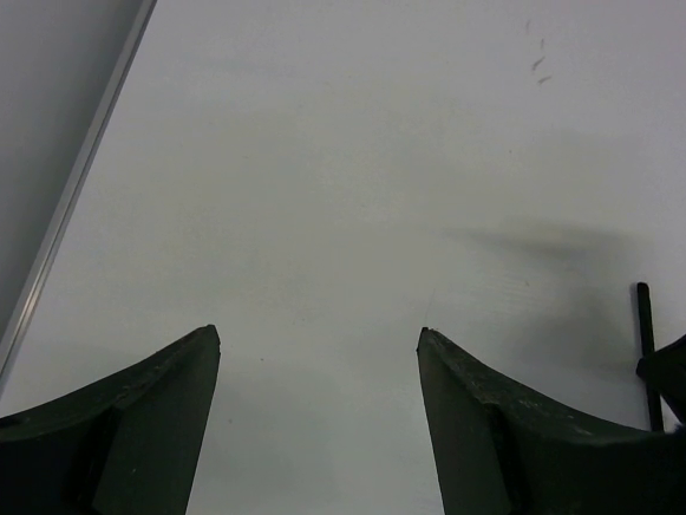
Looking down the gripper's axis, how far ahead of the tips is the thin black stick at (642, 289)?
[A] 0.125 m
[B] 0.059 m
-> A
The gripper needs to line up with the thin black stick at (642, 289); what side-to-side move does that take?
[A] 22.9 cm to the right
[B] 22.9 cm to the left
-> A
